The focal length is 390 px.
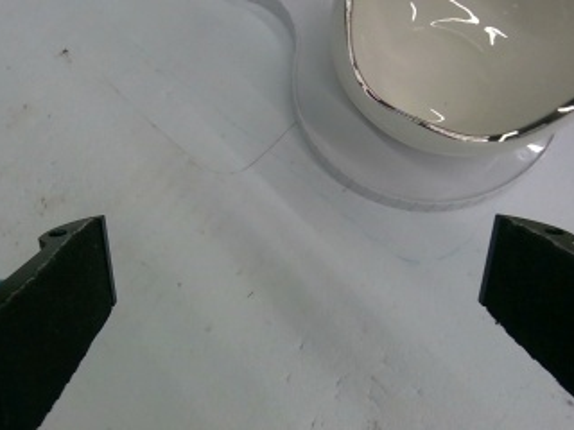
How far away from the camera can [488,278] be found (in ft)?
0.322

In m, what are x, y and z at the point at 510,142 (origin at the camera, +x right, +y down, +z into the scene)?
(0.100, -0.033, 0.183)

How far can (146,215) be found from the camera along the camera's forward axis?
24.6 centimetres

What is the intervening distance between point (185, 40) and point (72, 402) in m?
0.248

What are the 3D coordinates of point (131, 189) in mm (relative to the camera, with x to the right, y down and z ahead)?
(-102, -17, 249)

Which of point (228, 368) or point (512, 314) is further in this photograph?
point (228, 368)

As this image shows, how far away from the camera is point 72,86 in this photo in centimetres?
26.6

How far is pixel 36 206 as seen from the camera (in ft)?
0.806

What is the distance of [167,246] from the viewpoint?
0.793ft

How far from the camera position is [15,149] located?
0.255m

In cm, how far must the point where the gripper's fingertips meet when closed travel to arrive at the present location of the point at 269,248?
13.1

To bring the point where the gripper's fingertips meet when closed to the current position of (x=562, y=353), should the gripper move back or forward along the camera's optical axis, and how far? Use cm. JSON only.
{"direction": "back", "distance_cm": 3.3}

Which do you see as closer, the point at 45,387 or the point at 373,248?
the point at 45,387

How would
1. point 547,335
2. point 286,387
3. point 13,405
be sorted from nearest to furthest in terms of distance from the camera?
1. point 13,405
2. point 547,335
3. point 286,387

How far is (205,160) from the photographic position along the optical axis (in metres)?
0.255

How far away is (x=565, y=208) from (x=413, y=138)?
0.120 m

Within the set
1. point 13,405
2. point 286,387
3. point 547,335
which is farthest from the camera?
point 286,387

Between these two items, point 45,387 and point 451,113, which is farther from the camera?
point 451,113

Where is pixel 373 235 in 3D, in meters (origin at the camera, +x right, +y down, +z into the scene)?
(0.053, 0.013, 0.245)

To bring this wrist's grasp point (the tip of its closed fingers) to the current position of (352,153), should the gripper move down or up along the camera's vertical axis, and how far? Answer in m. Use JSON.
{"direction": "up", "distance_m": 0.044}

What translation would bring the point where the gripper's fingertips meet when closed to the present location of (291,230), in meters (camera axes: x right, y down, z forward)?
(0.003, 0.003, 0.133)

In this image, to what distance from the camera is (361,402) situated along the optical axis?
0.223 metres

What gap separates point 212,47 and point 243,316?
0.185 metres

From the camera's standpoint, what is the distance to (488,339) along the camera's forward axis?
0.758 ft

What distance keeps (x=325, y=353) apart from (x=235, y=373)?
0.175ft

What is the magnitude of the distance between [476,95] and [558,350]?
207mm

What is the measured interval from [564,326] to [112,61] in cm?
29.3
